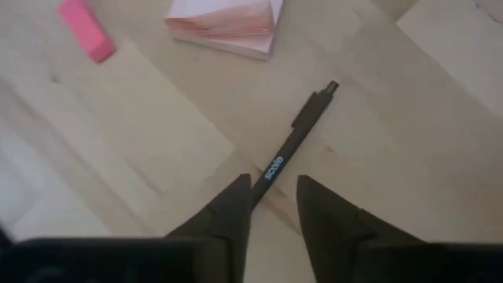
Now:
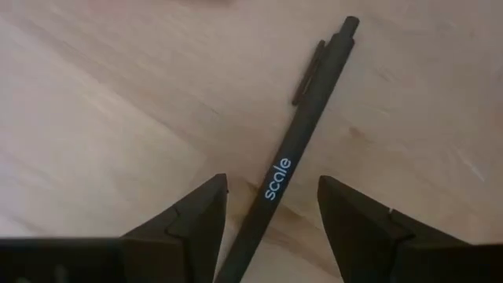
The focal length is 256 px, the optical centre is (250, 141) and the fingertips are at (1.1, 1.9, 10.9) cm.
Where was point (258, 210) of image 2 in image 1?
[260, 184]
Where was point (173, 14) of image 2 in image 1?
[230, 64]
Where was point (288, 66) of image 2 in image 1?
[293, 103]
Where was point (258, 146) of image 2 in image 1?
[267, 146]
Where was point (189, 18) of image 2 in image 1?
[239, 67]
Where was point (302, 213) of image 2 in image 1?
[287, 193]
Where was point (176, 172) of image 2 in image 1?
[217, 154]
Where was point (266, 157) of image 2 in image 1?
[270, 154]
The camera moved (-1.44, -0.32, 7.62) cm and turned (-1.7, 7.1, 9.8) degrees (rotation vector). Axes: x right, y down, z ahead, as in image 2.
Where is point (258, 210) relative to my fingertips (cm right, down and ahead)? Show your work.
Match in image 1: (260, 184)
Lens distortion: small
With the camera's turn undone = (260, 184) rotated by (1.7, -7.1, -9.8) degrees = (235, 177)
Shift in y = 177 - 210 = -33 px
Pixels from centre = 177 - 141 = 36 px
Depth = (focal length * move down - pixels from centre * move ahead) / shift = (256 * (-0.32) - 36 * 7.62) / (-33) = (-81.92 - 274.32) / (-33) = -356.24 / (-33) = 10.8 cm
Right of the camera = (x - centre x) * depth / focal length = (258 - 250) * 10.8 / 256 = 0.3 cm
Down from the camera = (y - centre y) * depth / focal length = (210 - 141) * 10.8 / 256 = 2.9 cm
Offset = (right, down, depth) - fingertips = (0.3, 2.9, 10.8) - (1.1, 1.9, 10.9) = (-0.8, 1.0, -0.1) cm
Is that point where the fingertips would close? yes
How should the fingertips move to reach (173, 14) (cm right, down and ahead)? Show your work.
Match in image 1: (230, 64)
Lens distortion: small
With the camera's turn undone = (230, 64) rotated by (1.7, -7.1, -9.8) degrees = (183, 61)
Shift in y = 61 - 14 = 47 px
Pixels from centre = 61 - 141 = -80 px
Depth = (focal length * move down - pixels from centre * move ahead) / shift = (256 * (-0.32) - (-80) * 7.62) / 47 = (-81.92 - (-609.6)) / 47 = 527.68 / 47 = 11.2 cm
Right of the camera = (x - centre x) * depth / focal length = (173 - 250) * 11.2 / 256 = -3.4 cm
Down from the camera = (y - centre y) * depth / focal length = (14 - 141) * 11.2 / 256 = -5.6 cm
Offset = (right, down, depth) - fingertips = (-3.4, -5.6, 11.2) - (1.1, 1.9, 10.9) = (-4.5, -7.5, 0.3) cm
Is that point where the fingertips would close? no
